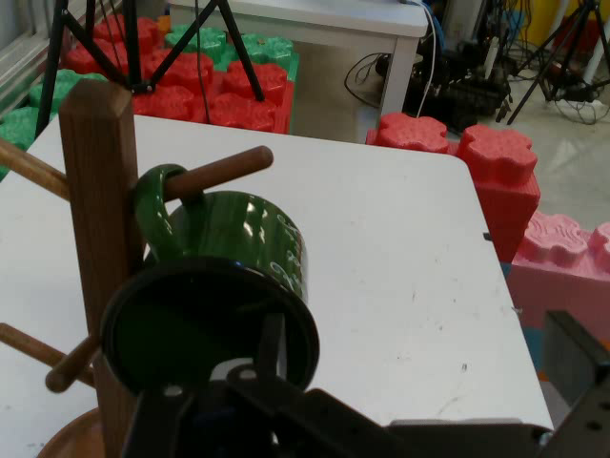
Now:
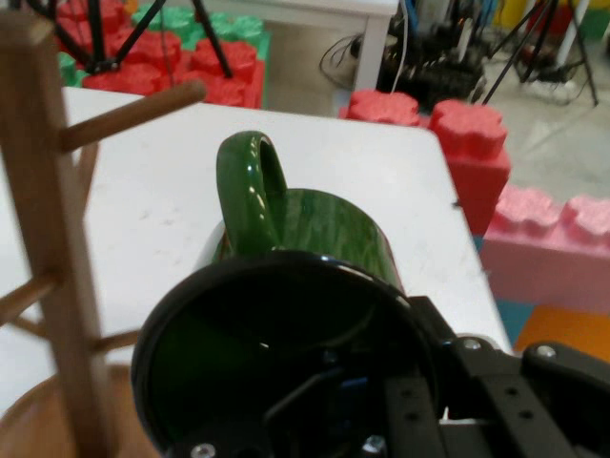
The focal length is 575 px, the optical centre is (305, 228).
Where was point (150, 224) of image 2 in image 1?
hidden
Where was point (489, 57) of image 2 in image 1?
[515, 75]
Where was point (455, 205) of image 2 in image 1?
[486, 237]
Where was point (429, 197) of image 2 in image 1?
[460, 227]
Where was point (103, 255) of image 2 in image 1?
hidden
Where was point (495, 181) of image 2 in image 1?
[524, 209]
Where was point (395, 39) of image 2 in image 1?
[421, 57]
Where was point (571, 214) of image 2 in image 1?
[600, 241]
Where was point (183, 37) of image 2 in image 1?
[215, 58]
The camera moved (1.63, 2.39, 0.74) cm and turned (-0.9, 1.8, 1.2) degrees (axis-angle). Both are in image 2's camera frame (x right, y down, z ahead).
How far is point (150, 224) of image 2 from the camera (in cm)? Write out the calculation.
In image 1: hidden, so can't triangulate
Depth ≈ 62.2 cm
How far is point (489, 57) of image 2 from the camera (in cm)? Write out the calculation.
In image 1: (515, 75)
Lens distortion: small
Without the rotation = (515, 75) rotated by (0.9, -1.8, -1.2) degrees = (492, 63)
Shift in y = 63 − 57 = 6 px, too small to triangulate
Depth ≈ 248.5 cm
